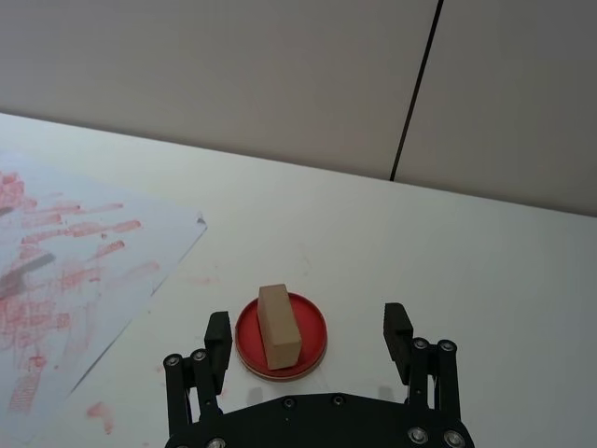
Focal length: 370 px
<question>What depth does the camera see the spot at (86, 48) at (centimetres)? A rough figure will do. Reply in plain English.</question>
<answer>The z-distance from the camera to the spot at (86, 48) is 42 centimetres.</answer>
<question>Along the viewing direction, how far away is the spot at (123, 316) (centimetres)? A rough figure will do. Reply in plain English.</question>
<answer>The camera is separated from the spot at (123, 316) by 27 centimetres.</answer>
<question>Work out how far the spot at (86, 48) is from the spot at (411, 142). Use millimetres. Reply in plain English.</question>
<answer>The estimated distance from the spot at (411, 142) to the spot at (86, 48) is 381 millimetres.</answer>
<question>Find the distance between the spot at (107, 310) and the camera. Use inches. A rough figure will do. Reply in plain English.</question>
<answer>Relative to the camera, the spot at (107, 310) sits at a depth of 11 inches.</answer>
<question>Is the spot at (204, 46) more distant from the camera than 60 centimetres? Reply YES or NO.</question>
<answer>NO</answer>
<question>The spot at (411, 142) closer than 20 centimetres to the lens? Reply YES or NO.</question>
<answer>NO</answer>
